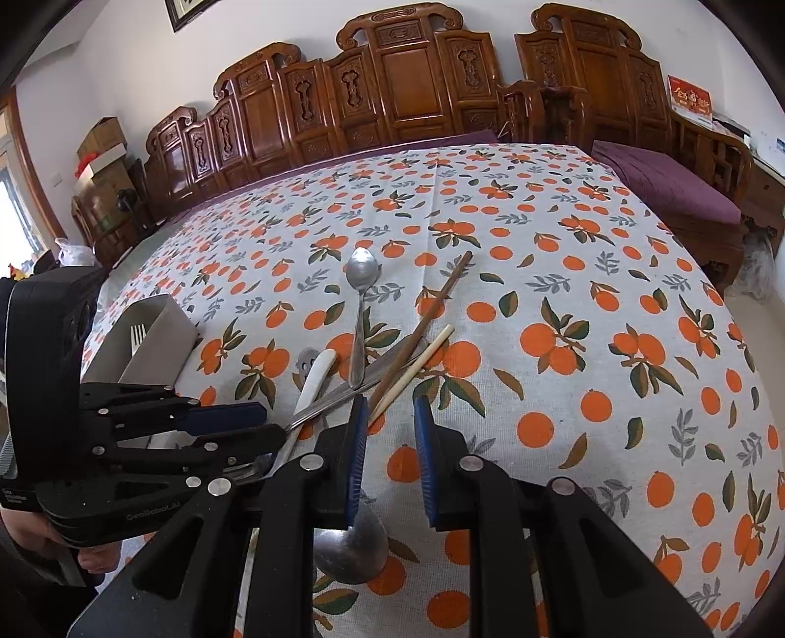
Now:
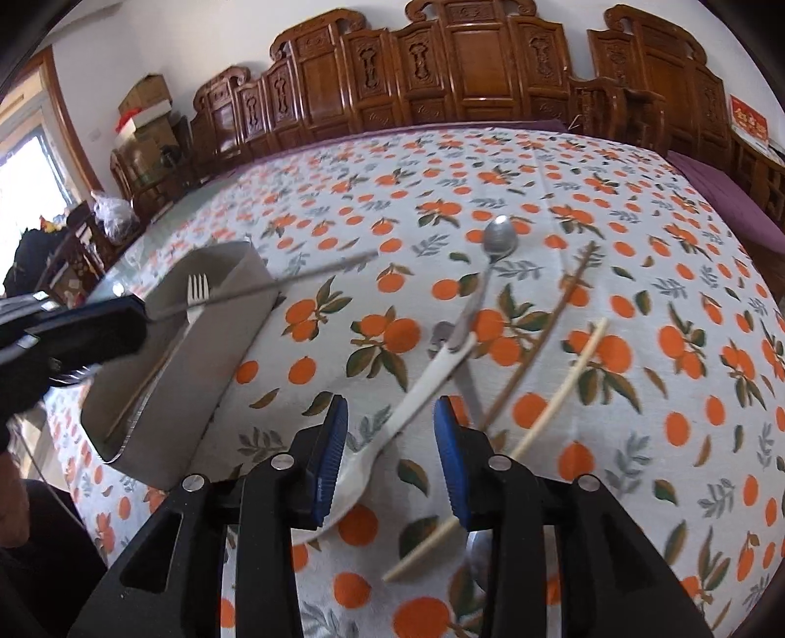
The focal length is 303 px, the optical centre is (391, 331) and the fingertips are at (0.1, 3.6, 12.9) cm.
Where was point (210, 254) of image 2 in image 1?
[144, 306]
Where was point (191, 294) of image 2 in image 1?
[133, 342]
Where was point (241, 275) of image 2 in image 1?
[162, 324]
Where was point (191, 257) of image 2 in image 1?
[131, 309]
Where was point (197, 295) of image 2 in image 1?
[138, 342]
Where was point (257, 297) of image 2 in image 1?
[178, 341]
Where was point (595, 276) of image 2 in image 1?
[458, 286]
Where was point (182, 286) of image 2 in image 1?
[126, 337]
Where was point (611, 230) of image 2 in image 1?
[490, 237]
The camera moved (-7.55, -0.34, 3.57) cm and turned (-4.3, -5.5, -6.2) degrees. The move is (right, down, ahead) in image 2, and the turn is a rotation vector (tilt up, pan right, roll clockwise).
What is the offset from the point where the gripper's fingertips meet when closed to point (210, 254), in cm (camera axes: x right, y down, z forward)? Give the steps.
Same point in image 1: (144, 306)
Lens distortion: too large to triangulate
Depth by eye: about 25.6 cm
Right of the camera: about -18.0 cm
Down from the camera: about -7.7 cm
Offset = (right, down, depth) - fingertips = (-18.0, -7.7, 25.6) - (0.1, 3.6, 12.9) = (-18.1, -11.3, 12.7) cm
Would the fingertips close on that exact spot? no
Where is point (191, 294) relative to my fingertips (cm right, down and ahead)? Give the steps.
Same point in image 1: (133, 342)
Lens distortion: too large to triangulate
Depth by eye: about 24.8 cm
Right of the camera: about -19.6 cm
Down from the camera: about -3.6 cm
Offset = (right, down, depth) - fingertips = (-19.6, -3.6, 24.8) - (0.1, 3.6, 12.9) = (-19.7, -7.2, 11.9) cm
Would the fingertips close on that exact spot? no
